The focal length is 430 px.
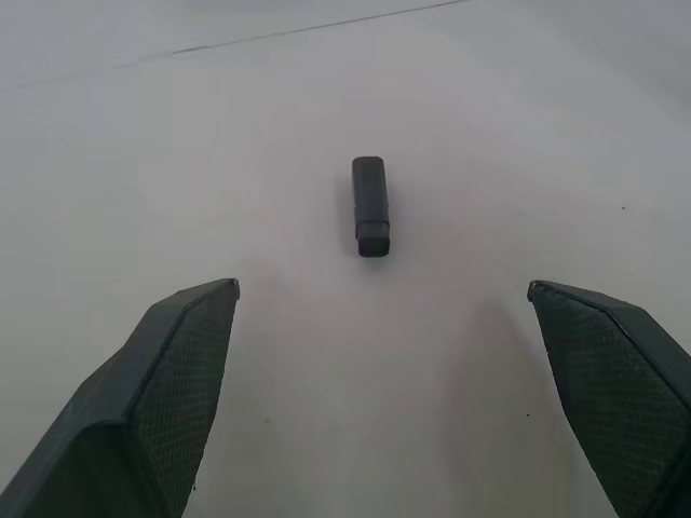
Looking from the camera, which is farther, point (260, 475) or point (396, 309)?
point (396, 309)

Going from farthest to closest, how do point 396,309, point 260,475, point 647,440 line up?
point 396,309 > point 260,475 > point 647,440

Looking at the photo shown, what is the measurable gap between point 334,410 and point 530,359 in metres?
0.048

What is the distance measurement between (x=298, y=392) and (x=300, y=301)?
0.99 inches

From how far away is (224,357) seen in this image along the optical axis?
8.8 centimetres

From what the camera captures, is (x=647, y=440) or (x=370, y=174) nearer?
(x=647, y=440)

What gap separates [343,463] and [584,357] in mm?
52

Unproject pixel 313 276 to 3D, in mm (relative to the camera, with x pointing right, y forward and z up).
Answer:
(-9, 119, -5)

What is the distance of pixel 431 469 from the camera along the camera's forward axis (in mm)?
89

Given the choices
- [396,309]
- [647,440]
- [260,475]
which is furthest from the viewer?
[396,309]

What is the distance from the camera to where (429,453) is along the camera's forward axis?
3.58 inches

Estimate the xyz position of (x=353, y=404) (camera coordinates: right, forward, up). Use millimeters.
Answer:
(2, 97, -33)

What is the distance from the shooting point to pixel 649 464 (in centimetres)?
6.1

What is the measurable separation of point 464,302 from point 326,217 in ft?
0.161

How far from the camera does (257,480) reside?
8.5 centimetres

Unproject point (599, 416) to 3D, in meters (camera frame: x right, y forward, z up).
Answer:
(0.044, 0.073, -0.027)

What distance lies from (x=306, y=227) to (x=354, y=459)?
0.222 ft

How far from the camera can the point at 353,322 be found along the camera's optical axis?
0.360ft

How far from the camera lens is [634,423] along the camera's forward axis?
0.211 feet

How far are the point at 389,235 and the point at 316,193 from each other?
34 mm

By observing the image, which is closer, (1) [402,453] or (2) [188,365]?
(2) [188,365]

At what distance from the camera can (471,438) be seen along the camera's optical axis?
0.092m

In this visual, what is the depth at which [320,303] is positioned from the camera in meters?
0.114
